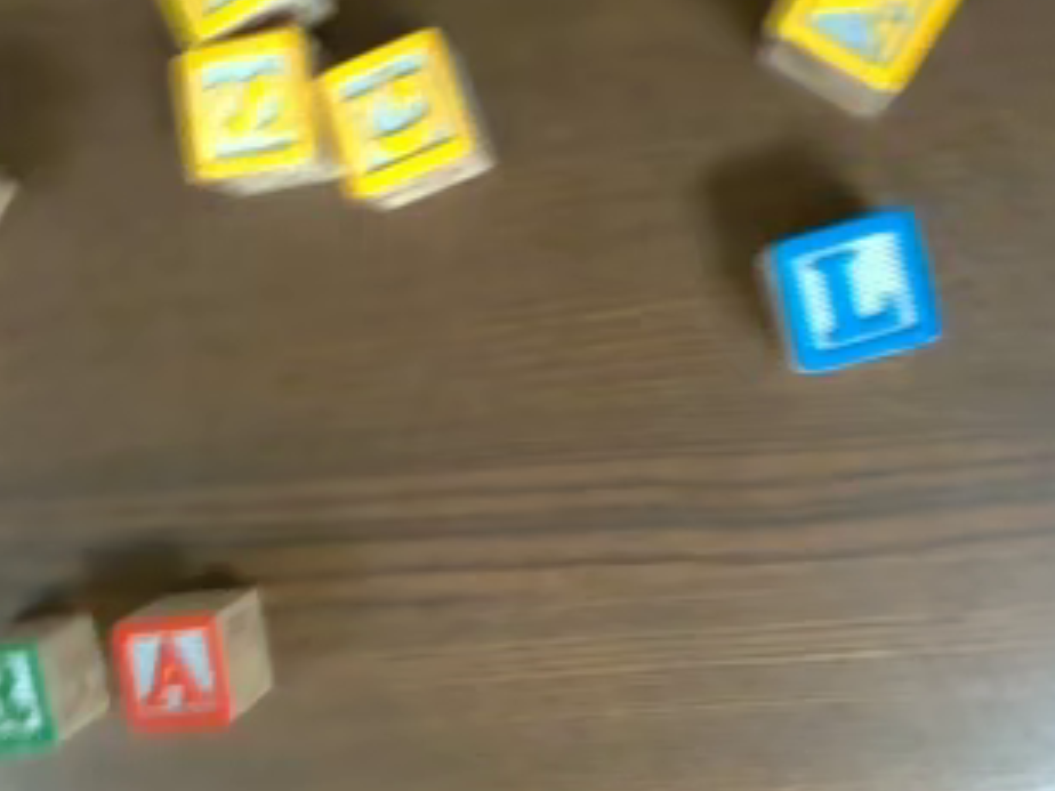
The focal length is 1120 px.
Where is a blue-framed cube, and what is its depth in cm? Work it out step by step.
Location: (854, 299)
Opposite edges: (775, 313), (931, 272)
Size in pixels = √((931 − 775)² + (313 − 272)²) = 161 px
Physical size ≈ 3.5 cm
Distance from the camera = focal length × physical size ÷ size in pixels = 1120 × 3.5 ÷ 161 = 24.3 cm
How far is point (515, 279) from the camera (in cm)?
29.3
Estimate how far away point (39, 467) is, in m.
0.326
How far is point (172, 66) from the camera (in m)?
0.302
